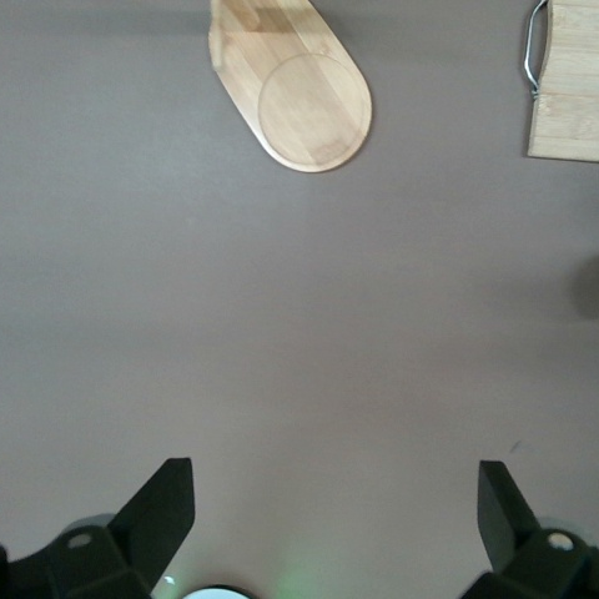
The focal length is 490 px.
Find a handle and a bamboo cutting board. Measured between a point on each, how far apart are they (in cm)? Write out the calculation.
Handle: at (529, 49), depth ≈ 52.6 cm
Bamboo cutting board: at (288, 74), depth ≈ 53.8 cm
Gap across the image ≈ 26.7 cm
Depth gap = 53.8 - 52.6 = 1.2 cm
Total distance = sqrt(gap across the image^2 + depth gap^2) = sqrt(26.7^2 + 1.2^2) = 26.7 cm
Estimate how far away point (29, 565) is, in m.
0.103
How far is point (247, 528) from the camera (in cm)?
66.2
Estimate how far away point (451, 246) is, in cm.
57.6
